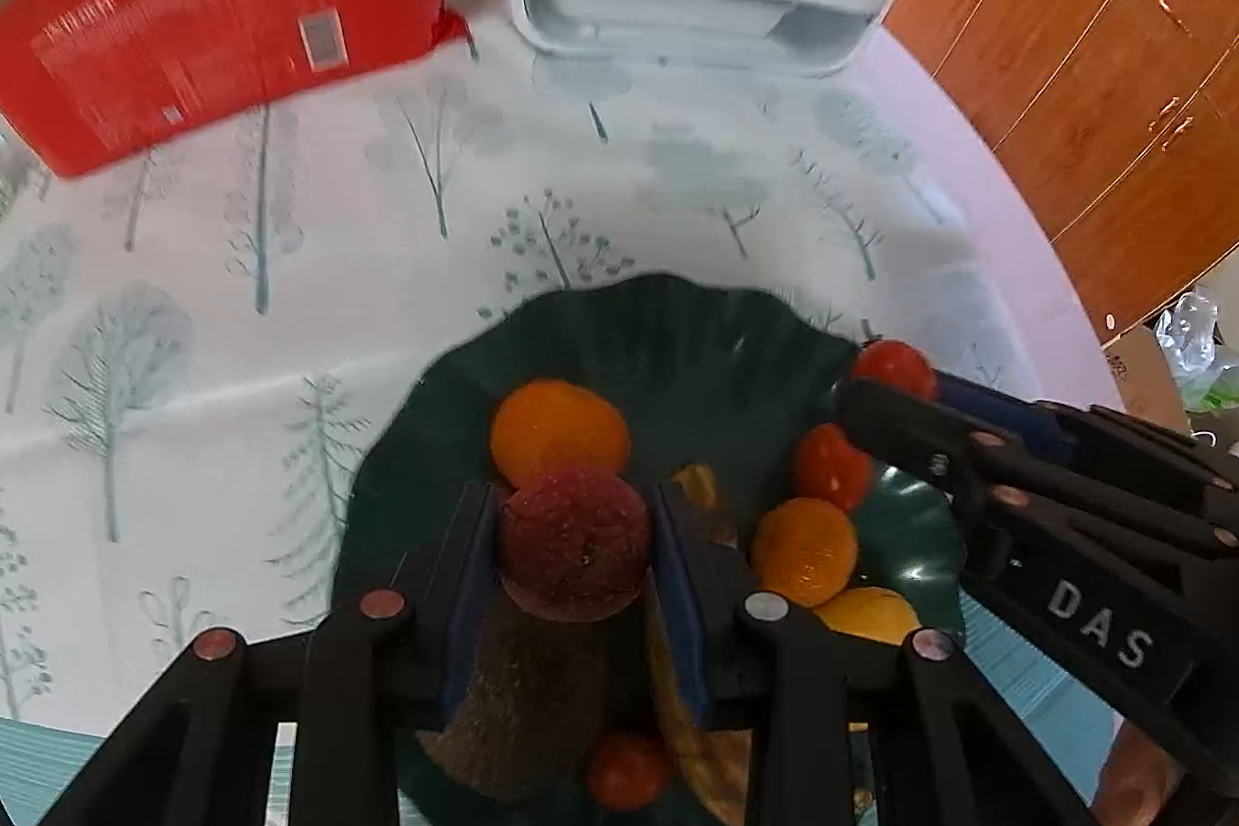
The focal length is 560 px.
### The gripper's maximum opening is 1.8 centimetres. Is the lychee too wide to go between the fingers? True or false?
true

### In image coordinates, is the plate at (659, 323) located right or left of the red package?
right

### Would a person carrying the red package over to the lychee have to move it toward the right or the left side of the photo?
right

### Is the red package down or up from the plate at (659, 323) as it appears in the image?
up

### In terms of distance from the camera, is the plate at (659, 323) closer or farther than the lychee?
farther

### So to get the red package to the lychee, are we moving it closer to the camera or farther from the camera?
closer

